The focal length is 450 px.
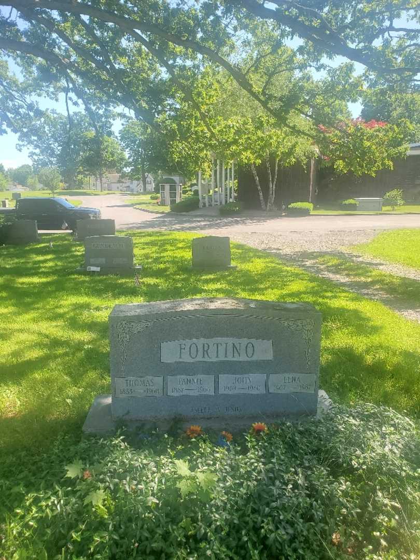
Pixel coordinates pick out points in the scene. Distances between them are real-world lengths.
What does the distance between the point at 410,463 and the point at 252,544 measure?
4.39 ft

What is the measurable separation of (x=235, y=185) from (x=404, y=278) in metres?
27.8

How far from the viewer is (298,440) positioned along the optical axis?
345cm

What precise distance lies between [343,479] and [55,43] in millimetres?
15471

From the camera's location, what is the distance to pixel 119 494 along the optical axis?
277 centimetres

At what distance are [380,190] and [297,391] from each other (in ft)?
128

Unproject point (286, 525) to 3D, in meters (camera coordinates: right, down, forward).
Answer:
(0.45, 1.44, 2.64)

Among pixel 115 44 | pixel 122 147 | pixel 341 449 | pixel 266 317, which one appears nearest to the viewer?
pixel 341 449

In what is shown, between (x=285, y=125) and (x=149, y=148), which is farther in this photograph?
(x=149, y=148)

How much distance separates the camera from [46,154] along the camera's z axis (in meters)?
25.9

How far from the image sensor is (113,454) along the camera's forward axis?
3219mm

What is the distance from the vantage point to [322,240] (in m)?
18.1

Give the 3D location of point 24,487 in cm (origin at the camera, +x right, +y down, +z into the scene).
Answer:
(-129, 144, 312)

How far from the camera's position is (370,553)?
2.63 m

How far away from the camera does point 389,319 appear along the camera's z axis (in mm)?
7535

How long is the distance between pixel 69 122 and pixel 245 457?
1543 centimetres

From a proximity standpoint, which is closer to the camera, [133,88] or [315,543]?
[315,543]

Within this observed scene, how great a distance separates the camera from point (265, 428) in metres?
3.70

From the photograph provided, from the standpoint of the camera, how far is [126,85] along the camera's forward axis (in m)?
12.4

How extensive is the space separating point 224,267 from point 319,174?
2992 centimetres

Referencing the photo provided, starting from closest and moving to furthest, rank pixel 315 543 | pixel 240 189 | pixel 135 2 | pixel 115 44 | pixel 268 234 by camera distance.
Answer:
pixel 315 543 → pixel 135 2 → pixel 115 44 → pixel 268 234 → pixel 240 189

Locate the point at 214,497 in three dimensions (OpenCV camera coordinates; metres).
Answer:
(0.03, 1.32, 2.74)

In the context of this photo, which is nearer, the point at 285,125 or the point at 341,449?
the point at 341,449
